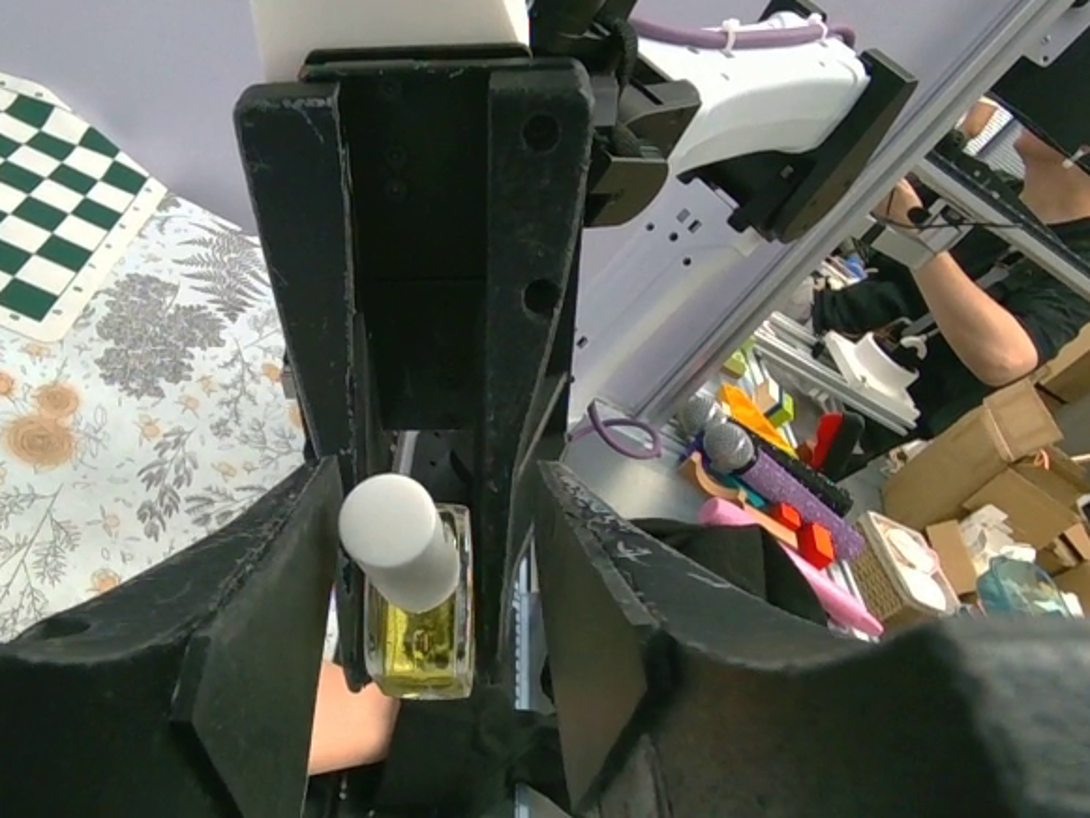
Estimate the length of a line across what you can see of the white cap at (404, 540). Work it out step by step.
Real size ≈ 1.5 cm
Endpoints: (358, 564), (442, 522)
Size in pixels = √((442 - 358)² + (564 - 522)²) = 94 px
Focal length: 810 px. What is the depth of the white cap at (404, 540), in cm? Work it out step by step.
Depth = focal length · real size / size in pixels = 810 · 1.5 / 94 = 12.9 cm
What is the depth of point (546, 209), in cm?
16.3
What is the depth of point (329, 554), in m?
0.125
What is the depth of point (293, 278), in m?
0.169
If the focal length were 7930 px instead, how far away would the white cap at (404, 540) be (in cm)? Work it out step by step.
Depth = focal length · real size / size in pixels = 7930 · 1.5 / 94 = 126.5 cm
